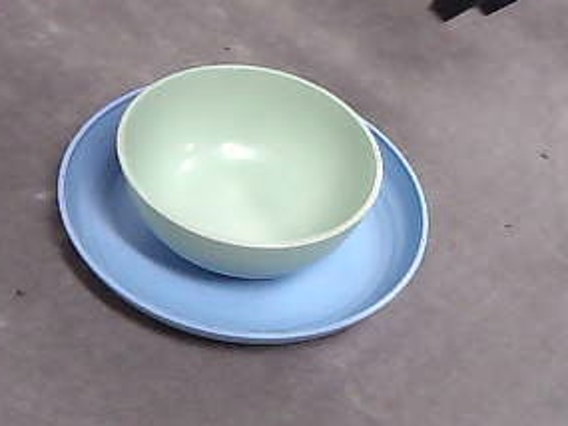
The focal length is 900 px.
nearest to cam (the spot at pixel [315, 329]|the spot at pixel [471, 176]): the spot at pixel [315, 329]
the spot at pixel [341, 208] depth value: 19.7 in
distance from camera to the spot at pixel [66, 90]: 22.9 in
the spot at pixel [128, 178] depth (from camera): 18.0 in
the spot at pixel [54, 325] distance to camera: 17.8 in
